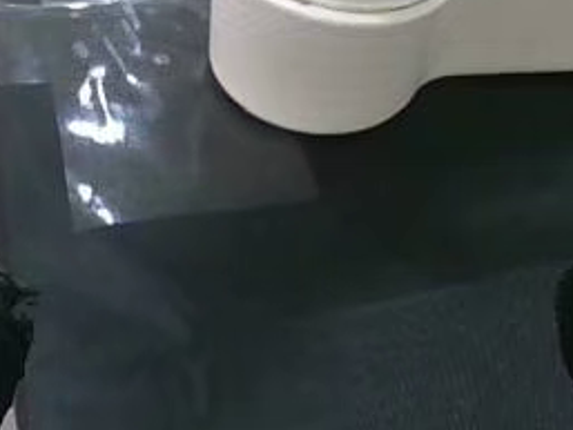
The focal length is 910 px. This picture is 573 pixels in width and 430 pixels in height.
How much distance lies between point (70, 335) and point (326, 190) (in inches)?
2.94

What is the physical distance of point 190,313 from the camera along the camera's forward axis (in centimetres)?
20.3

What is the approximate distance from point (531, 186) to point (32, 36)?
142 millimetres

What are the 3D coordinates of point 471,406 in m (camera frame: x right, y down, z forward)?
(0.039, 0.041, 0.198)

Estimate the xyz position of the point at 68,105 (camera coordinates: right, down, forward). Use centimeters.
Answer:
(-5.8, -2.9, 23.6)

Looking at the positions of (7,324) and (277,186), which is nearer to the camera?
(7,324)

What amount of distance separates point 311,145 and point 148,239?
52 mm

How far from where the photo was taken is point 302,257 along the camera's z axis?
0.709ft

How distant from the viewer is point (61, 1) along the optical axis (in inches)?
10.27

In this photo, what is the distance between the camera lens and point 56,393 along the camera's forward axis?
0.185 metres

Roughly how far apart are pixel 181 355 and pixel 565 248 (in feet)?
0.329

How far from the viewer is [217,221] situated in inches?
8.63

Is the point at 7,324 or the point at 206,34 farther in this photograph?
the point at 206,34

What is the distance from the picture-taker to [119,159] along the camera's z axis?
0.745ft

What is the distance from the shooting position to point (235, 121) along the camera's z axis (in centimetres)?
24.1

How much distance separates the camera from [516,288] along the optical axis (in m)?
0.219
